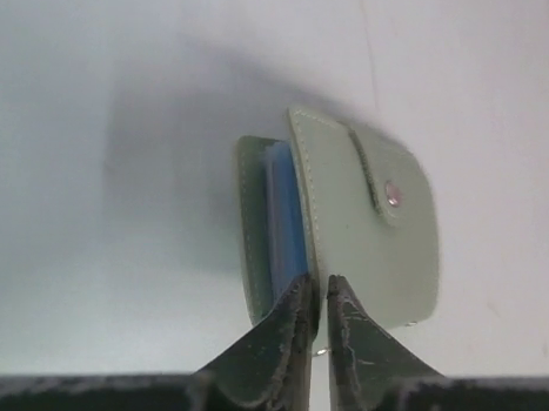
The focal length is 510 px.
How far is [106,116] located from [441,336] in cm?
18.1

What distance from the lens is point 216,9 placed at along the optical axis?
196mm

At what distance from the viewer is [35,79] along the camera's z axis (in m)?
0.165

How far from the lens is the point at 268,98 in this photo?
0.670 feet

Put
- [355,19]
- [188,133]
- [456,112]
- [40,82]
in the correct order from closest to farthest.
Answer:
1. [40,82]
2. [188,133]
3. [355,19]
4. [456,112]

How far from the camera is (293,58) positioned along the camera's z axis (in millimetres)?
211

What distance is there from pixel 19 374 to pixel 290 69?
146 mm

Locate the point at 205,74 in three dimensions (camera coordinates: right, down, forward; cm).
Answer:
(-2.5, -4.8, 19.2)

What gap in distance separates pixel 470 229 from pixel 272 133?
12.5 cm

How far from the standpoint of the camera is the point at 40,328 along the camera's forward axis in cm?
16.0

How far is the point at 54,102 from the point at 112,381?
0.495ft

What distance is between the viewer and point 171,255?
0.181m

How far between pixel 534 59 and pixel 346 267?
8.45 inches

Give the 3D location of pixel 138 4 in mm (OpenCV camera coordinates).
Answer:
(-46, -69, 182)

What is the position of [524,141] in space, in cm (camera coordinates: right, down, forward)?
(14.8, -3.8, 28.6)

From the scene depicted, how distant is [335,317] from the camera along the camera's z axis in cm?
10.7

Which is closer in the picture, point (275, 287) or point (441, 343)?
point (275, 287)

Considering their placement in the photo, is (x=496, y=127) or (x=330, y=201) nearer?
(x=330, y=201)

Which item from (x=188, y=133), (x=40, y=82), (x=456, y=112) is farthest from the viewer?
(x=456, y=112)

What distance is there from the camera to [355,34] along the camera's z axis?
0.228 meters

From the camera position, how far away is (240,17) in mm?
200

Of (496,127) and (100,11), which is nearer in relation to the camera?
(100,11)

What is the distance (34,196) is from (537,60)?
0.283 meters
